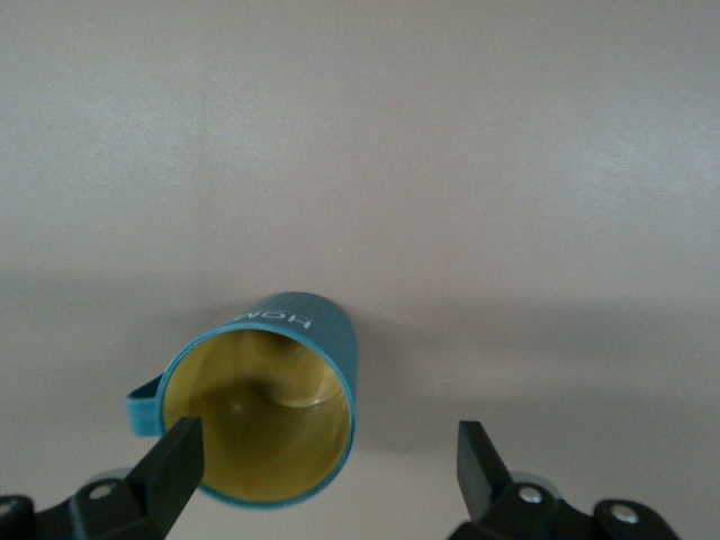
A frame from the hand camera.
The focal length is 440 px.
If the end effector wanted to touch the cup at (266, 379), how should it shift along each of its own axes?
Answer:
left 0.049 meters / down 0.020 meters / forward 0.108 meters
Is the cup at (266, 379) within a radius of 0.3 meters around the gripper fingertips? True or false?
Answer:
true
